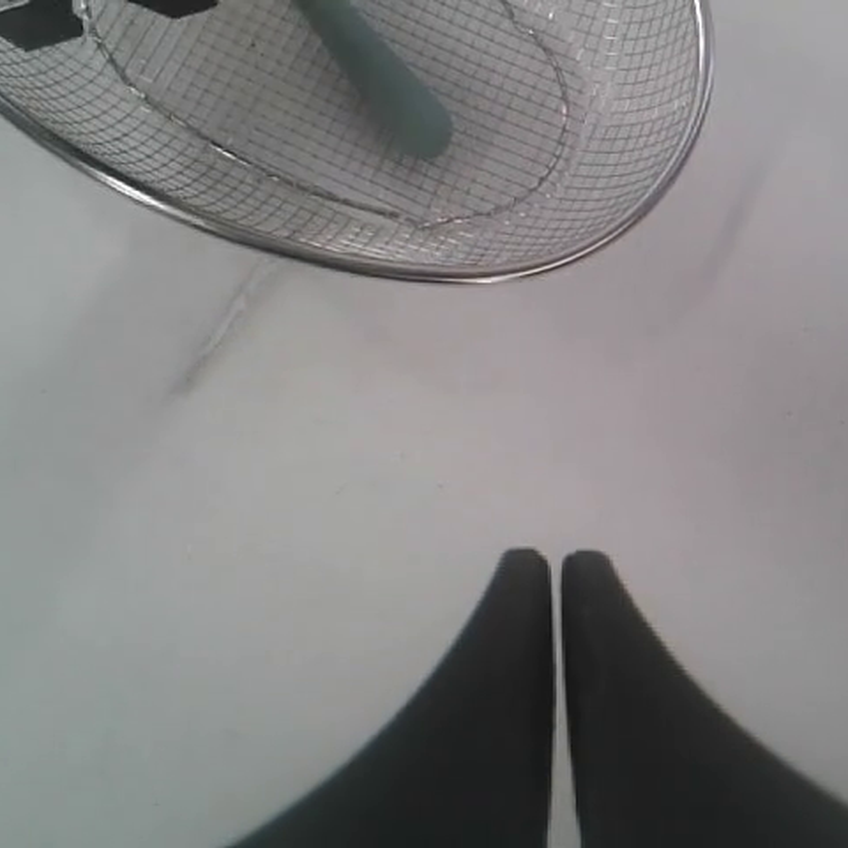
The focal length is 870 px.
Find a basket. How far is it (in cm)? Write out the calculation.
Pixel: (681, 161)
Endpoints: (39, 142), (695, 142)
Apparent size = 695 - 39 = 656 px
Real size: about 22.4 cm
Depth = focal length * real size / apparent size = 870 * 22.4 / 656 = 29.7 cm
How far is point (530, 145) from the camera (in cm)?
37.9
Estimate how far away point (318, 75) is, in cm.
37.4
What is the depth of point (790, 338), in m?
0.382
